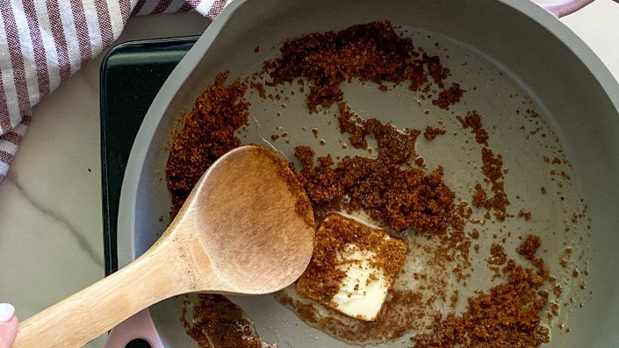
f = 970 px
How far from the camera would you say the butter pat located at 352,267 is? Measure in centimeters.
46.3 cm.
How far away from the viewer does the spot at 27,45 sit? Measure in centimeters.
43.4 cm.
Estimate the distance that separates the butter pat located at 352,267 and the spot at 334,51. Measure in centimeters.
10.3 cm.
How far does the spot at 371,192 sit from the spot at 232,237? Measure in centimeters.
7.3 cm.
